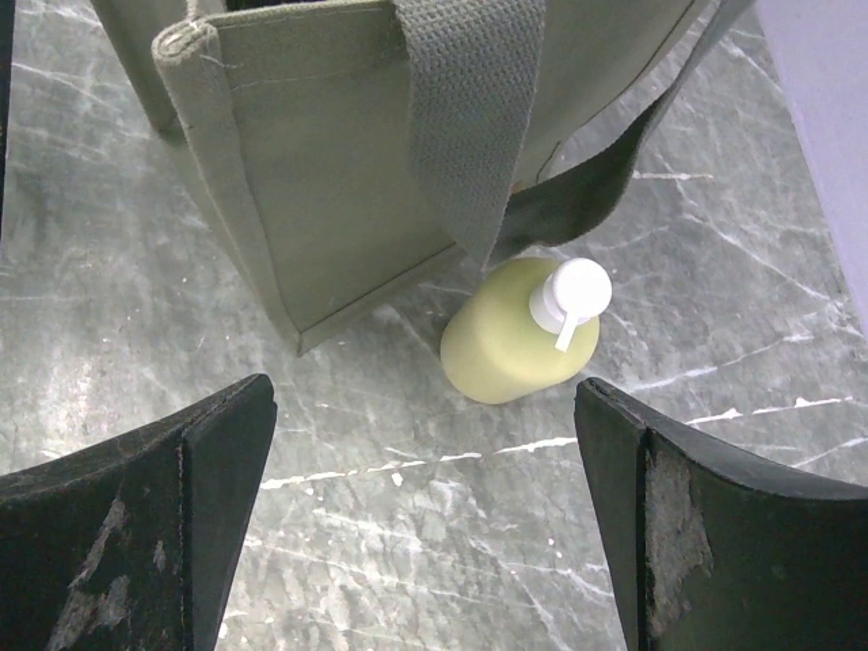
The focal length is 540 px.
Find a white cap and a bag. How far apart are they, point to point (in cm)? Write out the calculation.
White cap: at (574, 294), depth ≈ 25.4 cm
Bag: at (350, 139), depth ≈ 18.3 cm
Offset across the image ≈ 10.7 cm
Depth offset = 25.4 - 18.3 = 7.1 cm
Total distance = √(offset across the image² + depth offset²) = √(10.7² + 7.1²) = 12.8 cm
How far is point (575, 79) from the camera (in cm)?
25.1
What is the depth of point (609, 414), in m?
0.120
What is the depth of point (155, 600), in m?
0.085
